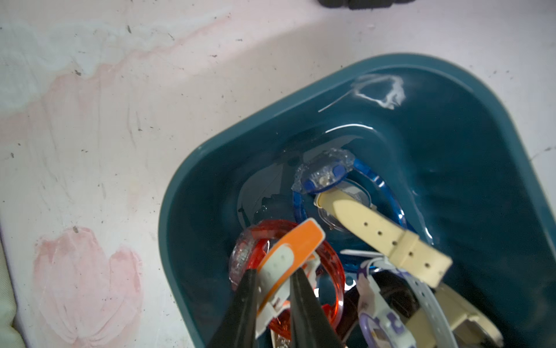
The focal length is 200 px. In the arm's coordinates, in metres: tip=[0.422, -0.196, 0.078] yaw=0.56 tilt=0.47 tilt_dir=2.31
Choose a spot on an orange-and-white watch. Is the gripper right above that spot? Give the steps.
Orange-and-white watch: at (289, 250)
Where the gripper would land: (274, 279)
Gap right in the image ≈ 0.007 m
Gap up in the image ≈ 0.017 m
Image right, in the arm's axes = (cos(yaw), sin(yaw)) = (cos(0.56), sin(0.56)) = (0.847, 0.531)
Image up, in the arm's axes = (-sin(yaw), cos(yaw)) = (-0.531, 0.847)
Move = gap right × image right + gap up × image up = 0.007 × (0.847, 0.531) + 0.017 × (-0.531, 0.847) = (-0.003, 0.018) m
Goal = tip + move = (0.422, -0.196) + (-0.003, 0.018) = (0.419, -0.178) m
Length of the move = √((-0.003)² + 0.018²) = 0.018 m
Lined up (within 0.02 m)? 0.018 < 0.02, so yes
